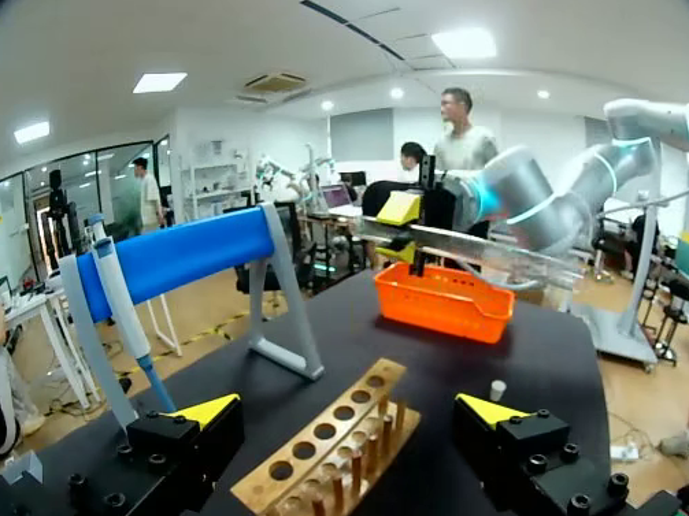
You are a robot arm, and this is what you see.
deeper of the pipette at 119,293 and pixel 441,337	pixel 441,337
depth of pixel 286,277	16.3 in
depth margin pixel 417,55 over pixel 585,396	99.3 in
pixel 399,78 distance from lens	139.0 in
